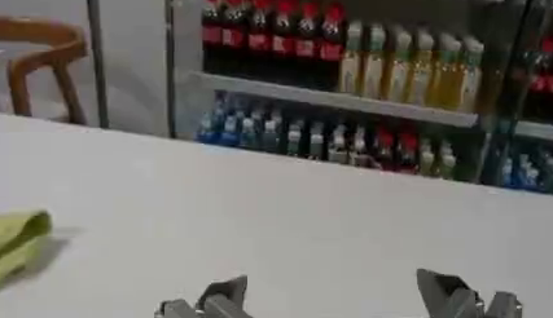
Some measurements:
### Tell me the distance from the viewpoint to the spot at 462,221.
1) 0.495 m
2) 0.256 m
1)

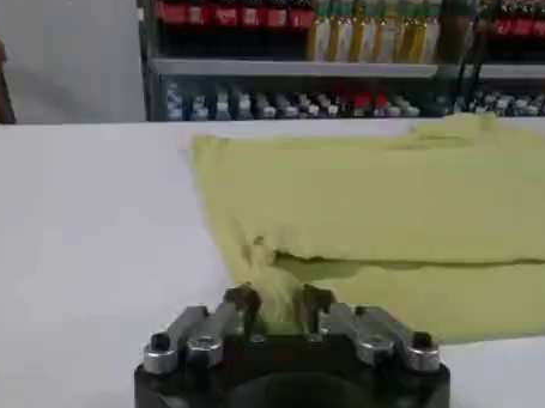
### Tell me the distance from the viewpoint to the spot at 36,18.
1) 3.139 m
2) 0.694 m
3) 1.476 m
3)

